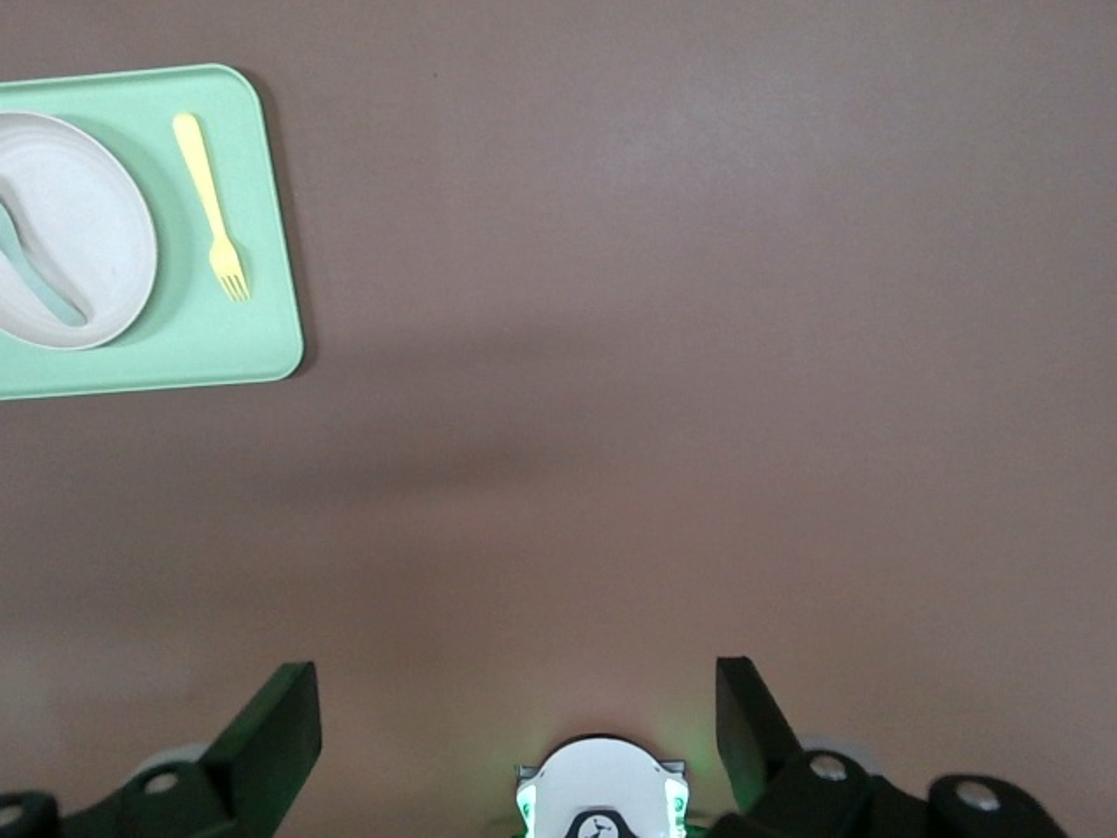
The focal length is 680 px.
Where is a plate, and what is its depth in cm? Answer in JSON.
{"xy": [75, 201], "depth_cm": 58.9}
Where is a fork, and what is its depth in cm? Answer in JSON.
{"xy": [187, 131], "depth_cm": 56.5}
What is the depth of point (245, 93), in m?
0.557
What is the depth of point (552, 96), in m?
0.548
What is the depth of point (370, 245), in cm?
59.0
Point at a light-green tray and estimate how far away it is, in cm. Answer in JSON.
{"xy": [192, 339], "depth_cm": 62.2}
